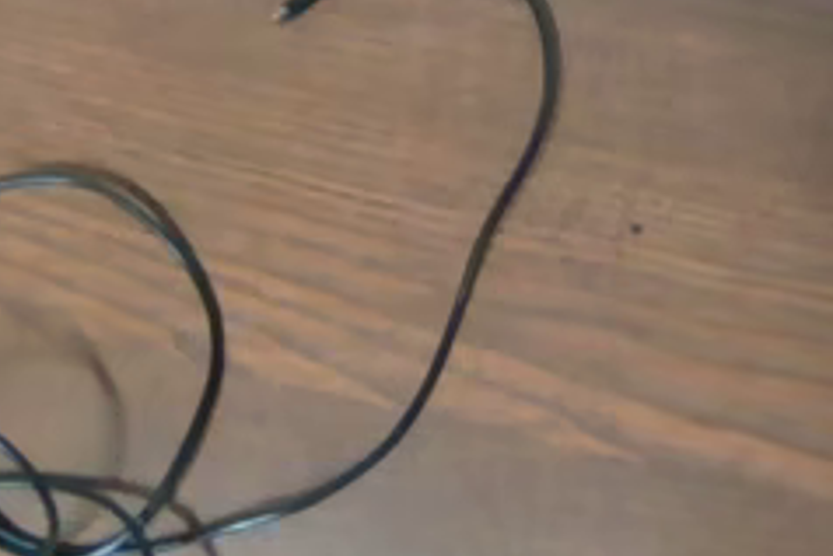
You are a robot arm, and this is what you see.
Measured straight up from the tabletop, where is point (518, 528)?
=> 0 millimetres
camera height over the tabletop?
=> 475 millimetres
